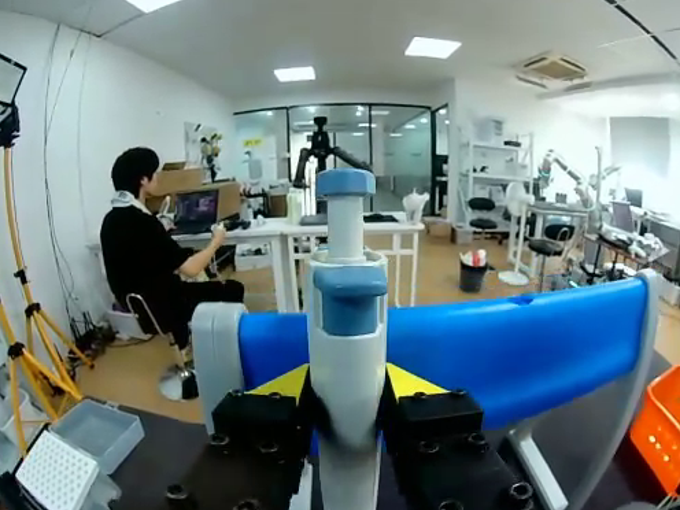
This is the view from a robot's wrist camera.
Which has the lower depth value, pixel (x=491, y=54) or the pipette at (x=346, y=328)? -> The pipette at (x=346, y=328)
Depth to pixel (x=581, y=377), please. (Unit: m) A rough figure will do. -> 0.12m
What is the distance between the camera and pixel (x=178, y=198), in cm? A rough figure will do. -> 182cm
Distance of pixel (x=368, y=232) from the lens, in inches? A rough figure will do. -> 62in
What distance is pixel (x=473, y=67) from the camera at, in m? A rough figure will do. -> 3.23m
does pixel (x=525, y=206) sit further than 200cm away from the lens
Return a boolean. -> True
